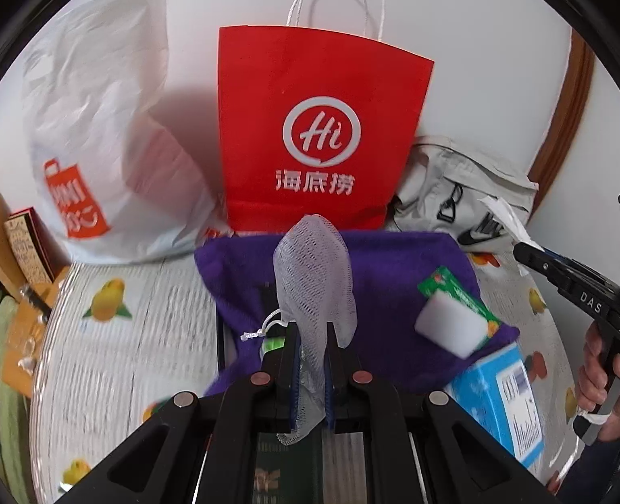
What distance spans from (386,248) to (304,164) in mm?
165

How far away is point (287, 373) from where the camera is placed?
2.95 inches

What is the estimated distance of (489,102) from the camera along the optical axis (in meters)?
0.326

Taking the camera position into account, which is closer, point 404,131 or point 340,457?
point 340,457

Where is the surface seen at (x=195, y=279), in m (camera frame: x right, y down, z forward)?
(-0.142, 0.033, 0.282)

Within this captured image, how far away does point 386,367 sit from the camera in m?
0.237

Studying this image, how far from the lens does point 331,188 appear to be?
0.999ft

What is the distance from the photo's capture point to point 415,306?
0.978ft

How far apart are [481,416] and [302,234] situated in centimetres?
25.8

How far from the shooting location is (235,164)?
0.273 meters

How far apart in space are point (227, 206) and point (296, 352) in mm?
273

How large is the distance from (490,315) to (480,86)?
1.348 ft

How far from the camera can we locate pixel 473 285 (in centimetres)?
29.6

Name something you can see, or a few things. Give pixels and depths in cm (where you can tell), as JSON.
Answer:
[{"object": "purple fuzzy towel", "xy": [385, 277], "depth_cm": 32.4}, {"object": "white net pouch", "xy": [315, 285]}]

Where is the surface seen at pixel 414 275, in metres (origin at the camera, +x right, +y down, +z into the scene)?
(0.150, 0.032, 0.334)

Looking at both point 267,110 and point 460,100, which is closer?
point 267,110

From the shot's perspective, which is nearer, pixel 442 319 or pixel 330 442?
pixel 330 442

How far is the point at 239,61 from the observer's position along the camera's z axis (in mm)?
184
